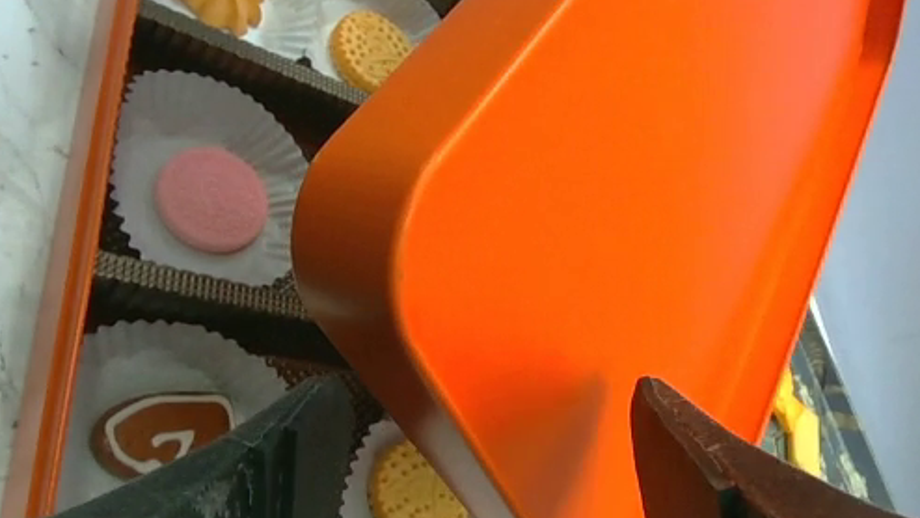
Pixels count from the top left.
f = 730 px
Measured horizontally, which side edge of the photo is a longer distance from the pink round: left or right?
right
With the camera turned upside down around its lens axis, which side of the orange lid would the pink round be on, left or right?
right
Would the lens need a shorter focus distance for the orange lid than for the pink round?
yes
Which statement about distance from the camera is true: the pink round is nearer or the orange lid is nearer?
the orange lid is nearer
